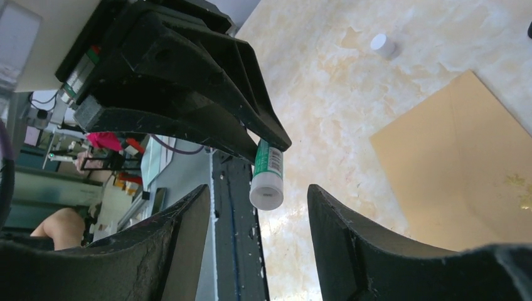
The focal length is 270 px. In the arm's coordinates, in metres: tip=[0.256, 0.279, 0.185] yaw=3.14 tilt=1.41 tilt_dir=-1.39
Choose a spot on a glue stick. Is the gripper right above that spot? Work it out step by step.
Glue stick: pixel (266, 182)
Where the gripper would land: (268, 192)
Gap right in the picture ≈ 0.000 m
Gap up in the picture ≈ 0.006 m
Picture right, in the arm's axes = (cos(yaw), sin(yaw)) = (cos(3.14), sin(3.14)) = (-1.000, 0.002)
Picture up, in the arm's axes = (-sin(yaw), cos(yaw)) = (-0.002, -1.000)
Move = gap right * picture right + gap up * picture up = 0.000 * (-1.000, 0.002) + 0.006 * (-0.002, -1.000) = (0.000, -0.006) m
Target = tip + move = (0.256, 0.279) + (0.000, -0.006) = (0.256, 0.273) m
Length of the move = sqrt(0.000^2 + (-0.006)^2) = 0.006 m
Lined up (within 0.02 m)? 0.006 < 0.02, so yes
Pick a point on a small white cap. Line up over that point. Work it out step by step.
Small white cap: pixel (383, 45)
Where the gripper would land: (268, 192)
Gap right in the picture ≈ 0.034 m
Gap up in the picture ≈ 0.191 m
Picture right, in the arm's axes = (cos(yaw), sin(yaw)) = (cos(3.14), sin(3.14)) = (-1.000, 0.002)
Picture up, in the arm's axes = (-sin(yaw), cos(yaw)) = (-0.002, -1.000)
Move = gap right * picture right + gap up * picture up = 0.034 * (-1.000, 0.002) + 0.191 * (-0.002, -1.000) = (-0.034, -0.191) m
Target = tip + move = (0.256, 0.279) + (-0.034, -0.191) = (0.222, 0.088) m
Length of the move = sqrt((-0.034)^2 + (-0.191)^2) = 0.194 m
Already lined up (within 0.02 m)? 0.194 >= 0.02, so no
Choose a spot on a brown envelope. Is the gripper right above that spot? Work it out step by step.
Brown envelope: pixel (453, 148)
Where the gripper would land: (268, 192)
Gap right in the picture ≈ 0.061 m
Gap up in the picture ≈ 0.059 m
Picture right, in the arm's axes = (cos(yaw), sin(yaw)) = (cos(3.14), sin(3.14)) = (-1.000, 0.002)
Picture up, in the arm's axes = (-sin(yaw), cos(yaw)) = (-0.002, -1.000)
Move = gap right * picture right + gap up * picture up = 0.061 * (-1.000, 0.002) + 0.059 * (-0.002, -1.000) = (-0.061, -0.059) m
Target = tip + move = (0.256, 0.279) + (-0.061, -0.059) = (0.195, 0.220) m
Length of the move = sqrt((-0.061)^2 + (-0.059)^2) = 0.085 m
Lined up (within 0.02 m)? 0.085 >= 0.02, so no
